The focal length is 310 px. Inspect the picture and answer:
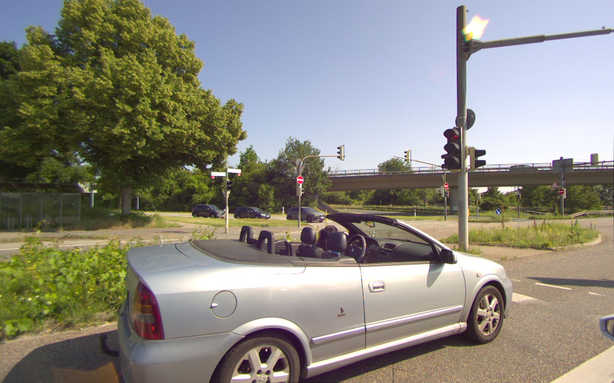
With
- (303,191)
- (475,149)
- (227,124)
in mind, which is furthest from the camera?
(303,191)

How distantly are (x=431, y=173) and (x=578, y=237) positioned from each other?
4367 cm

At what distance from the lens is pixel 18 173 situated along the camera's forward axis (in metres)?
24.4

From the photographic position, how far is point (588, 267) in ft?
22.4

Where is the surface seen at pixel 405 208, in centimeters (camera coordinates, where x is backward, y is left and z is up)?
(-6425, -1967, -293)

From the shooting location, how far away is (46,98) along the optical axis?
17482mm

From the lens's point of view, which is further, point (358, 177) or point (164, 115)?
point (358, 177)

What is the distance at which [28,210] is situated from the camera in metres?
22.0

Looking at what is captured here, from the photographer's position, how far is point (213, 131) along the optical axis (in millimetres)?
19555

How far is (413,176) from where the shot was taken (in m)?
55.6

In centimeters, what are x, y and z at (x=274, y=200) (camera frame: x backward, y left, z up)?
(-4828, 536, -93)

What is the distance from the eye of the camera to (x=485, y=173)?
53.3 meters

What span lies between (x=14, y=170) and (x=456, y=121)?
98.1ft

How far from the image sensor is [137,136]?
1655 centimetres

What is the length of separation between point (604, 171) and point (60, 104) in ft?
234

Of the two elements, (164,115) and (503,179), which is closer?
(164,115)

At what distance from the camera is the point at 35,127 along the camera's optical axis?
16.3 metres

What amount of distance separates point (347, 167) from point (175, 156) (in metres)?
36.6

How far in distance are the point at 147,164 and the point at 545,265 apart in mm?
21442

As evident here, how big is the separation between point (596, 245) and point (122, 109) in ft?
68.8

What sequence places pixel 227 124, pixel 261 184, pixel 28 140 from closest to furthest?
pixel 28 140, pixel 227 124, pixel 261 184

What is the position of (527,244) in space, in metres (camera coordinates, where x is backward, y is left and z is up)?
(-9.87, -6.82, -1.54)

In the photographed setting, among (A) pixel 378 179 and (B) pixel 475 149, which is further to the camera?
(A) pixel 378 179
